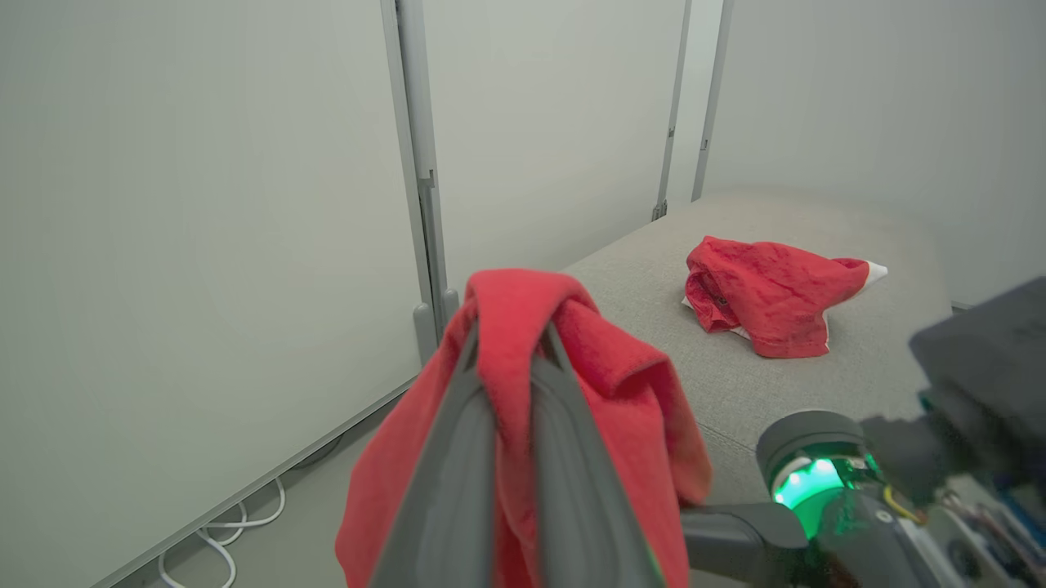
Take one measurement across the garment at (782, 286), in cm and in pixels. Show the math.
True span ~ 13.2 cm
Endpoints: (769, 356), (790, 246)
Apparent span = sqrt((790 - 769)**2 + (356 - 246)**2) = 112 px
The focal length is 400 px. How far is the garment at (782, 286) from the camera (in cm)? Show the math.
Distance = focal length * true span / apparent span = 400 * 13.2 / 112 = 47.1 cm
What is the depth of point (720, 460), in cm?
38.1
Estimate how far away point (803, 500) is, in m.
0.132
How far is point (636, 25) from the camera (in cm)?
110.0
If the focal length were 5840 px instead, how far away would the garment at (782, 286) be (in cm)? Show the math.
Distance = focal length * true span / apparent span = 5840 * 13.2 / 112 = 688.3 cm
